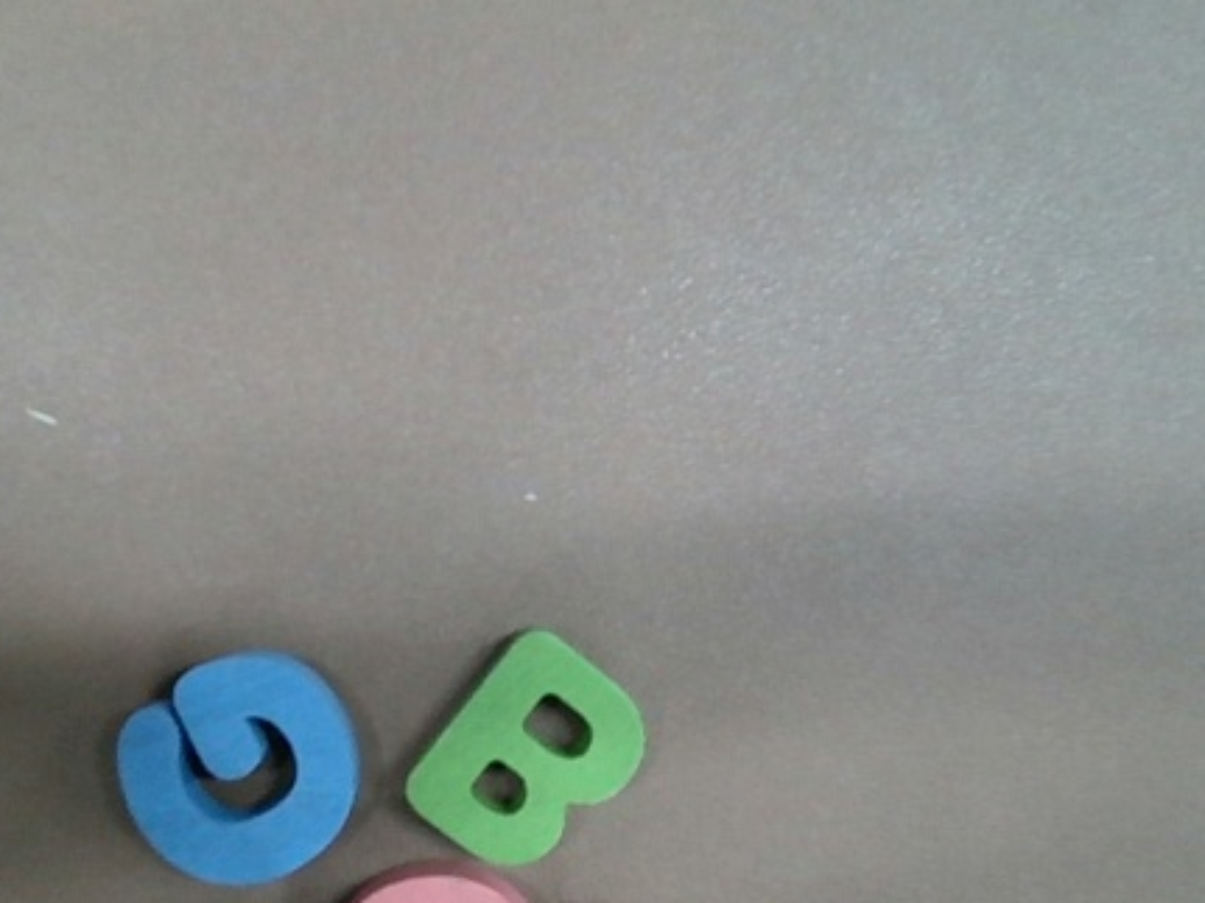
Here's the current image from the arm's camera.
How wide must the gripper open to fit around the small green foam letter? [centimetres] roughly 3.1 centimeters
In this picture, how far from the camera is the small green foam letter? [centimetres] roughly 15.7 centimeters
